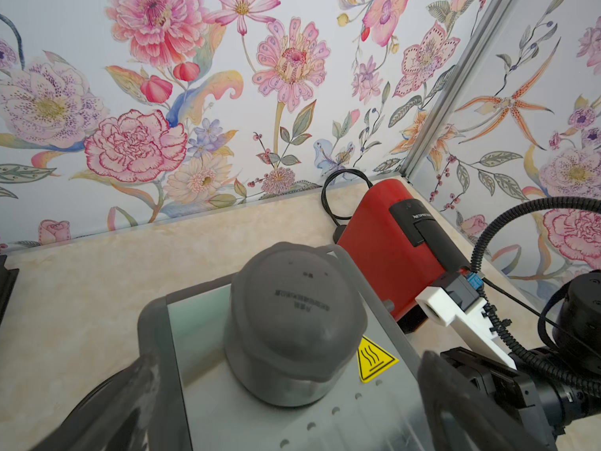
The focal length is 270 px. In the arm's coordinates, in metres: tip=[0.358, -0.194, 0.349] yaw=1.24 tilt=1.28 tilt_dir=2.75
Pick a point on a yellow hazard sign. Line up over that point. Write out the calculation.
Yellow hazard sign: at (374, 359)
Going straight down, the gripper lands at: (271, 407)
Gap right in the image ≈ 0.065 m
Gap up in the image ≈ 0.029 m
Image right, in the arm's axes = (cos(yaw), sin(yaw)) = (cos(1.24), sin(1.24)) = (0.325, 0.946)
Image up, in the arm's axes = (-sin(yaw), cos(yaw)) = (-0.946, 0.325)
Move = gap right × image right + gap up × image up = 0.065 × (0.325, 0.946) + 0.029 × (-0.946, 0.325) = (-0.006, 0.071) m
Target = tip + move = (0.358, -0.194) + (-0.006, 0.071) = (0.352, -0.123) m
Distance to move = √((-0.006)² + 0.071²) = 0.071 m
Already lined up (within 0.02 m)? 0.071 ≥ 0.02, so no
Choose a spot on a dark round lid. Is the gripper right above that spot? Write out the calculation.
Dark round lid: at (300, 319)
Going straight down, the gripper lands at: (271, 407)
Gap right in the image ≈ 0.007 m
Gap up in the image ≈ 0.023 m
Image right, in the arm's axes = (cos(yaw), sin(yaw)) = (cos(1.24), sin(1.24)) = (0.325, 0.946)
Image up, in the arm's axes = (-sin(yaw), cos(yaw)) = (-0.946, 0.325)
Move = gap right × image right + gap up × image up = 0.007 × (0.325, 0.946) + 0.023 × (-0.946, 0.325) = (-0.019, 0.014) m
Target = tip + move = (0.358, -0.194) + (-0.019, 0.014) = (0.339, -0.180) m
Distance to move = √((-0.019)² + 0.014²) = 0.024 m
Lined up (within 0.02 m)? 0.024 ≥ 0.02, so no
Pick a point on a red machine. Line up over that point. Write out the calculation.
Red machine: at (403, 252)
Going straight down, the gripper lands at: (271, 407)
Gap right in the image ≈ 0.192 m
Gap up in the image ≈ 0.204 m
Image right, in the arm's axes = (cos(yaw), sin(yaw)) = (cos(1.24), sin(1.24)) = (0.325, 0.946)
Image up, in the arm's axes = (-sin(yaw), cos(yaw)) = (-0.946, 0.325)
Move = gap right × image right + gap up × image up = 0.192 × (0.325, 0.946) + 0.204 × (-0.946, 0.325) = (-0.131, 0.248) m
Target = tip + move = (0.358, -0.194) + (-0.131, 0.248) = (0.227, 0.054) m
Distance to move = √((-0.131)² + 0.248²) = 0.280 m
Already lined up (within 0.02 m)? 0.280 ≥ 0.02, so no
